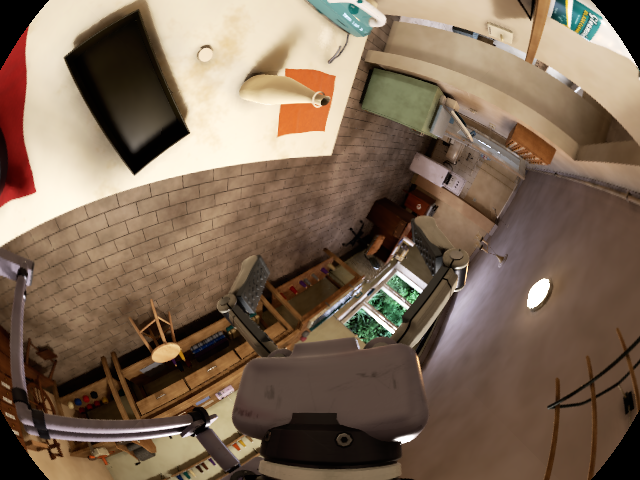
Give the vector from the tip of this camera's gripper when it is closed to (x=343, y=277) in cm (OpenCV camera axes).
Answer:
(41.8, 67.6, 377.7)

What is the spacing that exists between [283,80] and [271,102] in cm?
5.7

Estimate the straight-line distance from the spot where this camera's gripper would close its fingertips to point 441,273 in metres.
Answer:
0.066

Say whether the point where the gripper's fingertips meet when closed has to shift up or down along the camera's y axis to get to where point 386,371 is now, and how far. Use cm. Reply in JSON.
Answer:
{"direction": "down", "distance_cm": 2.8}

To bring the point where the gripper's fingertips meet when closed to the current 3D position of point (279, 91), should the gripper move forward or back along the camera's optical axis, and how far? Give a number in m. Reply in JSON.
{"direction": "forward", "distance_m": 0.239}

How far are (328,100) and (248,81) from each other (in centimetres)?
23.8

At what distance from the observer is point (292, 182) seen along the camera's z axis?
205.8 centimetres

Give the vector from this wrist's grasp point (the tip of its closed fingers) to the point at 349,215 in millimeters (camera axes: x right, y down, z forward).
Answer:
(467, -399, 3355)

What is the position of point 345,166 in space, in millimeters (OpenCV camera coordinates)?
(312, -899, 2554)

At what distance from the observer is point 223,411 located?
5.687 feet

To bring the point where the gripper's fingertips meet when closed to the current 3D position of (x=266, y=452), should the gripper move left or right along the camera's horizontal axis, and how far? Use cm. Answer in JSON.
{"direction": "left", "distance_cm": 2.2}

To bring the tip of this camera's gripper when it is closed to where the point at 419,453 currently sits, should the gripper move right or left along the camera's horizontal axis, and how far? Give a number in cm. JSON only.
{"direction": "right", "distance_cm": 74.0}

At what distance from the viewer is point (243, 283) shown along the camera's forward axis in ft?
0.370

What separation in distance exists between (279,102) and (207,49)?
21.8cm

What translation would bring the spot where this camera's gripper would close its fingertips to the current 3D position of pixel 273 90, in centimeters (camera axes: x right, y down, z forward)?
(-10.5, -31.4, 24.3)

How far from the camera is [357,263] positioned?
4.129 m

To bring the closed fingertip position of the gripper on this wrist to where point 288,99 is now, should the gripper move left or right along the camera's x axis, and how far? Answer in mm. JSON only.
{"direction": "left", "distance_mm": 71}

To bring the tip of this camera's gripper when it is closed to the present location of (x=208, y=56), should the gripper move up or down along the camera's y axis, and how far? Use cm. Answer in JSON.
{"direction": "up", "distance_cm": 40.1}

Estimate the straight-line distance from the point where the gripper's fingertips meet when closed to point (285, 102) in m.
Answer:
0.388

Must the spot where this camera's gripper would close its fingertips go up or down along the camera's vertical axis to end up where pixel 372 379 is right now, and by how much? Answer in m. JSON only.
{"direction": "down", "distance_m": 0.030}
